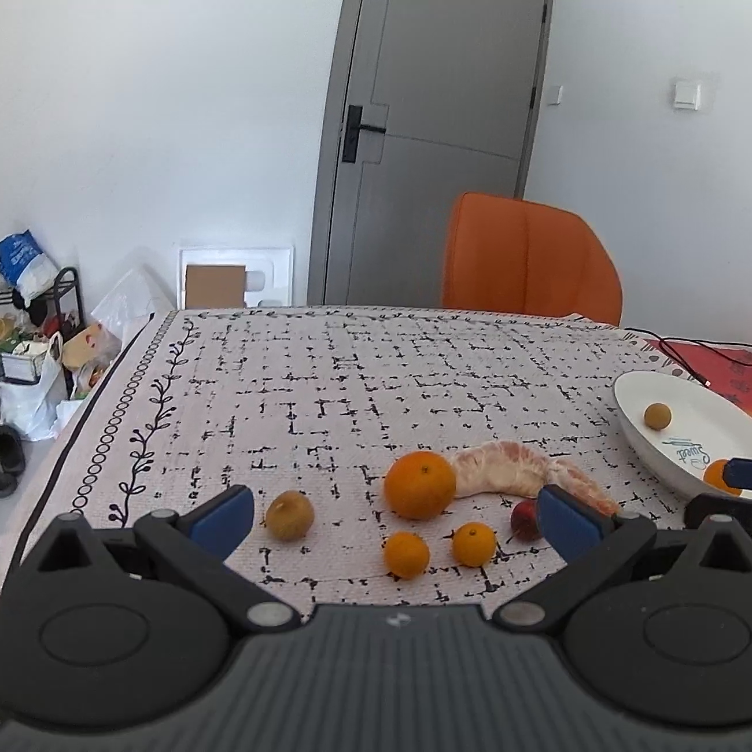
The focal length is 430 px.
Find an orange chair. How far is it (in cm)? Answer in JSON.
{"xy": [529, 261], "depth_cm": 88.2}
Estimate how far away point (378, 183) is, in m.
1.56
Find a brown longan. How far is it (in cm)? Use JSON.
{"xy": [289, 515], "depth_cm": 21.3}
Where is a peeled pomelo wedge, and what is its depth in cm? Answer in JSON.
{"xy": [509, 469], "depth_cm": 28.1}
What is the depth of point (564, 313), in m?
0.91
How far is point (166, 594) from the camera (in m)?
0.06
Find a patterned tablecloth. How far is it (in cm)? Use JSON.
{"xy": [344, 371], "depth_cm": 39.2}
